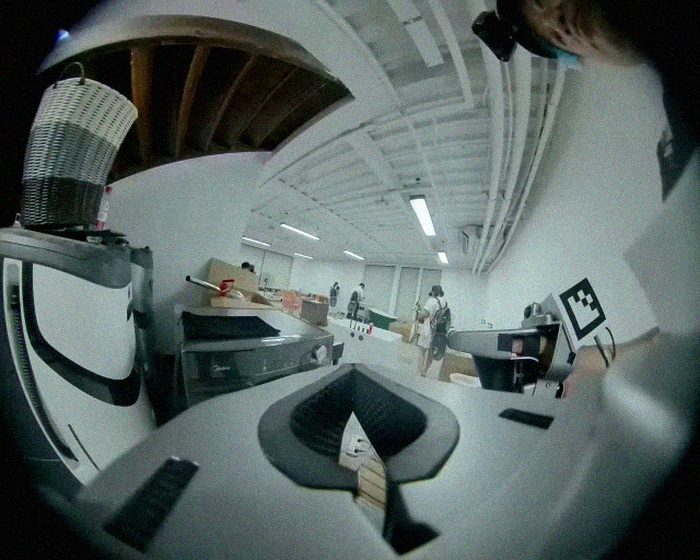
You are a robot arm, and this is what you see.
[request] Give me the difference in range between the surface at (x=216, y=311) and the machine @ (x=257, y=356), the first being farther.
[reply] roughly 0.22 m
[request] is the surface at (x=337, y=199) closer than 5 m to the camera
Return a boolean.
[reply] true
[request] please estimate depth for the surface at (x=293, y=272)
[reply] roughly 6.24 m
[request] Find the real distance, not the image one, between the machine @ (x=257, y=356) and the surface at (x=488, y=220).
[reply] roughly 2.78 m
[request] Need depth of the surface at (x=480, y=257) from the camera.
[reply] roughly 3.24 m
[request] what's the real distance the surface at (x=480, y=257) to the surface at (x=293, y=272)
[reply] roughly 6.05 m
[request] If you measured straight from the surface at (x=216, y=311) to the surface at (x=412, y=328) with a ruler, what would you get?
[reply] roughly 5.07 m
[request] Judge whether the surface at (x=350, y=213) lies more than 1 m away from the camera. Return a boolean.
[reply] true
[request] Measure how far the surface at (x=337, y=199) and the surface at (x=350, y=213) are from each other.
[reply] roughly 0.58 m
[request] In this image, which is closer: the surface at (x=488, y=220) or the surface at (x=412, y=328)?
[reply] the surface at (x=488, y=220)
